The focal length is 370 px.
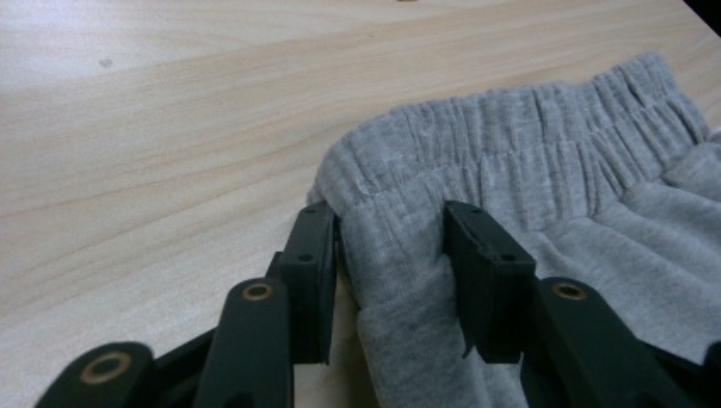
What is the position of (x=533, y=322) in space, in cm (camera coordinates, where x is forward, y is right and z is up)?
(7.0, 3.3, -2.3)

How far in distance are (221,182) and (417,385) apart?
0.279 feet

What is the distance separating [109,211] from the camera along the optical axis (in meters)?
0.11

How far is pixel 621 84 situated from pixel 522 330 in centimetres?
20.1

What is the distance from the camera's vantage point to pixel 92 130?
11.7cm

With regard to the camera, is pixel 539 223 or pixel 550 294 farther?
pixel 539 223

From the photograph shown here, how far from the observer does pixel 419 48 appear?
179 mm

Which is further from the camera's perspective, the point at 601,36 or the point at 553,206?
the point at 601,36

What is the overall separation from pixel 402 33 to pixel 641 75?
0.15 meters

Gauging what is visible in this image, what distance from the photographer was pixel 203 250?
112 millimetres

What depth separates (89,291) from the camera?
99mm

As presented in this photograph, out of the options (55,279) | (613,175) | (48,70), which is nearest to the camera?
(55,279)

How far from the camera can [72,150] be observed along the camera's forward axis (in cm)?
11.2

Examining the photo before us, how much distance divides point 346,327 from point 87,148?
0.10m

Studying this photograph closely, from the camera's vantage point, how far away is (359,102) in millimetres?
154

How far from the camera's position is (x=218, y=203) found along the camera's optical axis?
0.12 meters

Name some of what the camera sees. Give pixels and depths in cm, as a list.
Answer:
- waistband (526, 135): 16.9 cm

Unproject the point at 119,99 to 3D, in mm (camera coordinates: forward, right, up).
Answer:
(124, -81, 35)
